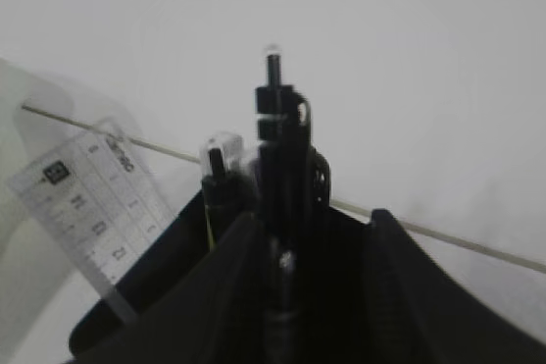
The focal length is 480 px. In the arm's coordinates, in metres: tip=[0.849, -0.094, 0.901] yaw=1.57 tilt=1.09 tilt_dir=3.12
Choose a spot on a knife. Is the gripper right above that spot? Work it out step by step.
Knife: pixel (221, 160)
Where the gripper would land: (301, 353)
Offset right in the image ≈ -0.027 m
Offset up in the image ≈ 0.029 m
Image right, in the arm's axes = (cos(yaw), sin(yaw)) = (cos(1.57), sin(1.57)) = (0.001, 1.000)
Image up, in the arm's axes = (-sin(yaw), cos(yaw)) = (-1.000, 0.001)
Move = offset right × image right + offset up × image up = -0.027 × (0.001, 1.000) + 0.029 × (-1.000, 0.001) = (-0.029, -0.027) m
Target = tip + move = (0.849, -0.094) + (-0.029, -0.027) = (0.820, -0.121) m
Length of the move = √((-0.029)² + (-0.027)²) = 0.040 m
Lined up (within 0.02 m)? 0.040 ≥ 0.02, so no
